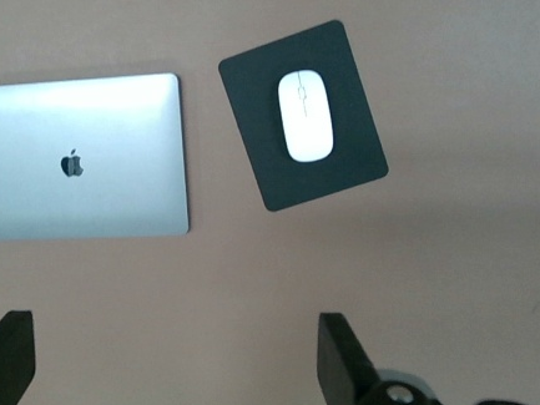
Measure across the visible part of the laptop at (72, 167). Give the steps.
Physical span ~ 21.0 cm
Endpoints: (67, 81), (77, 236)
Span in the image = sqrt((77 - 67)**2 + (236 - 81)**2) = 155 px
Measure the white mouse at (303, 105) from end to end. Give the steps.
Physical span ~ 11.2 cm
Endpoints: (298, 72), (313, 161)
Span in the image = sqrt((313 - 298)**2 + (161 - 72)**2) = 90 px
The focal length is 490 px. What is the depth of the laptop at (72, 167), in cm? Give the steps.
Distance from the camera = focal length * physical span / span in the image = 490 * 21.0 / 155 = 66.4 cm
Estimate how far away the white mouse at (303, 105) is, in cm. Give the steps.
Distance from the camera = focal length * physical span / span in the image = 490 * 11.2 / 90 = 61.0 cm
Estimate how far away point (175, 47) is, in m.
0.622
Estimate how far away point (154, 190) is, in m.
0.639
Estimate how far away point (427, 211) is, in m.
0.619
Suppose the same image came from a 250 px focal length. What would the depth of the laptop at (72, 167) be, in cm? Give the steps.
Distance from the camera = focal length * physical span / span in the image = 250 * 21.0 / 155 = 33.9 cm
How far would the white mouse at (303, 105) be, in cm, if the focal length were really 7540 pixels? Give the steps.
Distance from the camera = focal length * physical span / span in the image = 7540 * 11.2 / 90 = 938.3 cm
